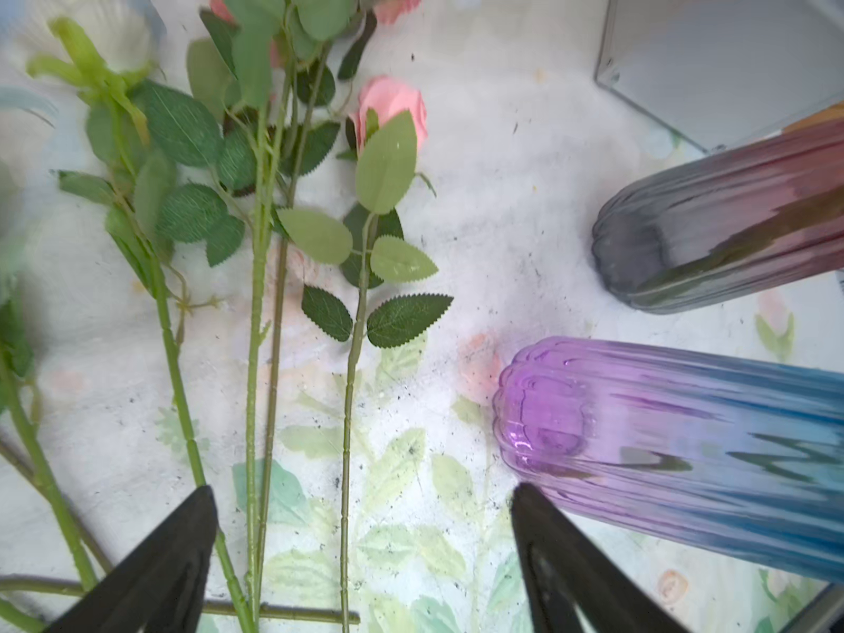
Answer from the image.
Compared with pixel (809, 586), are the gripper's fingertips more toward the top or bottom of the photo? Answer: top
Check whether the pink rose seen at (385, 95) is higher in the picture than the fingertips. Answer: yes
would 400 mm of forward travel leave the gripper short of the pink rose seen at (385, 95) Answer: no
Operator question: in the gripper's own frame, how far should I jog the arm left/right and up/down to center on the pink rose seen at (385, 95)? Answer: 0.4 in right; 3.9 in up
